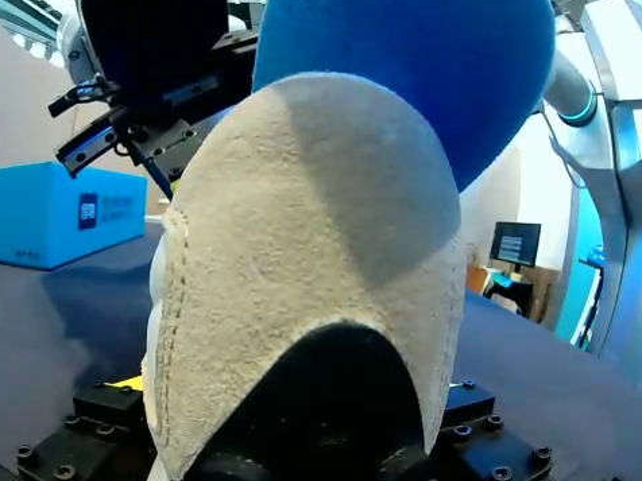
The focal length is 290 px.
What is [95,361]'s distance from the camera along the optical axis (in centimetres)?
12.0

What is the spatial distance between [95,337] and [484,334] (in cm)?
35.4

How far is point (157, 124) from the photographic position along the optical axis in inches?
4.15

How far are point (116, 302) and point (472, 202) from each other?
2558 millimetres

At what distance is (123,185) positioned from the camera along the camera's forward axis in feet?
1.46

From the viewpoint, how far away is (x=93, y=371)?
11.1 cm

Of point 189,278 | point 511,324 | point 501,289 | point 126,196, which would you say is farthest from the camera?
point 501,289

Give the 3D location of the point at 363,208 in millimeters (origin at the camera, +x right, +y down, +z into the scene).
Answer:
(10, -7, 63)

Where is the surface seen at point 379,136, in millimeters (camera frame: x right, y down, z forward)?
(15, -25, 65)

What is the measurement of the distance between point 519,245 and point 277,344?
2.62 meters

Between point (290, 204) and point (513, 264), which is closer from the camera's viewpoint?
point (290, 204)

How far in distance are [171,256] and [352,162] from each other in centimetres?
4.6

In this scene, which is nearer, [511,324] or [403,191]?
[403,191]

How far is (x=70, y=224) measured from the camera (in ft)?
0.92

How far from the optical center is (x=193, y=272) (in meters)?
0.06

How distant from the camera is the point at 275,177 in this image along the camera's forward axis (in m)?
0.06

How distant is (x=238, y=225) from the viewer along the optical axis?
0.06m

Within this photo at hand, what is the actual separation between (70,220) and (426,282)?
1.399ft

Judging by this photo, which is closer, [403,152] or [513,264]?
[403,152]

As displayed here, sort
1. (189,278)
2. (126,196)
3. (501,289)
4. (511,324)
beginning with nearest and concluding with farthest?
(189,278), (511,324), (126,196), (501,289)

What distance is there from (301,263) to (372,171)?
27 mm

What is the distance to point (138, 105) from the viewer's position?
10.0 cm

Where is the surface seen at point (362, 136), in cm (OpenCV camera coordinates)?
(1.0, -2.5, 6.4)
